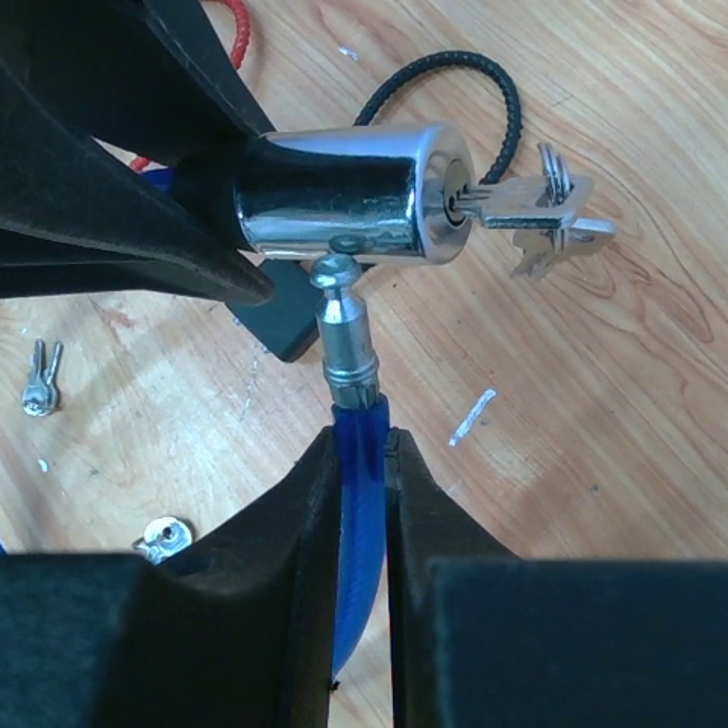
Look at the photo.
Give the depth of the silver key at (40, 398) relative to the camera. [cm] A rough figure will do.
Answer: 28 cm.
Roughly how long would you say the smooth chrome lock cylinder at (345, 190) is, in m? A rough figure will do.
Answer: 0.04 m.
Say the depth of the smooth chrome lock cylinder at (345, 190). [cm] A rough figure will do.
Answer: 11 cm.
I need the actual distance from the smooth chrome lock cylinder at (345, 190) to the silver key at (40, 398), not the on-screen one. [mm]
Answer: 226 mm.
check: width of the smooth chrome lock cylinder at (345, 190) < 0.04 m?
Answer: Yes.
